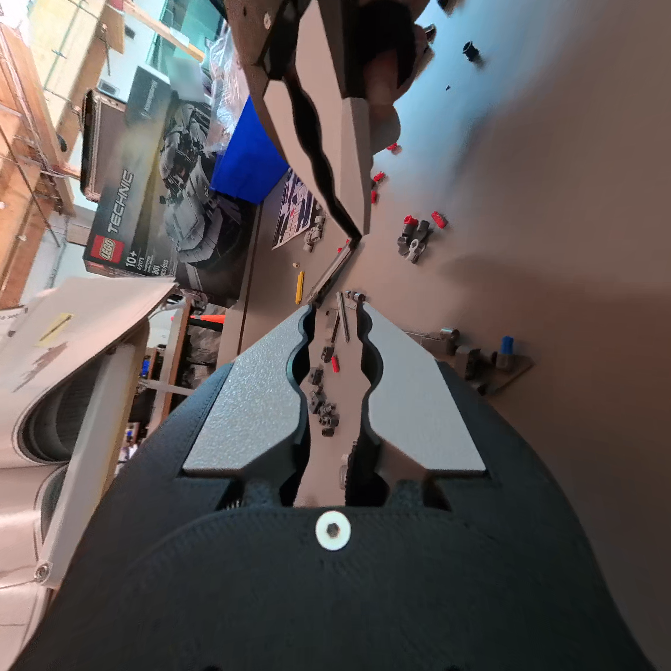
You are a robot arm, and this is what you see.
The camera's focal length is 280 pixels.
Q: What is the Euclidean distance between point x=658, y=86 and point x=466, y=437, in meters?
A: Around 0.168 m.
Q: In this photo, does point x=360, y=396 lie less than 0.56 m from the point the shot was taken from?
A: Yes.
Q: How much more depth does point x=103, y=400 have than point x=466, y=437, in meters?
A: Around 0.210 m.
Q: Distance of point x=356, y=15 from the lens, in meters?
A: Around 0.123 m.
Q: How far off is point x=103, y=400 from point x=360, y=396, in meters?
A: Around 0.257 m.
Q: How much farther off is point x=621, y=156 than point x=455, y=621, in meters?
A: Around 0.081 m.
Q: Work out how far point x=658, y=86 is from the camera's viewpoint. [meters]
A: Around 0.116 m.
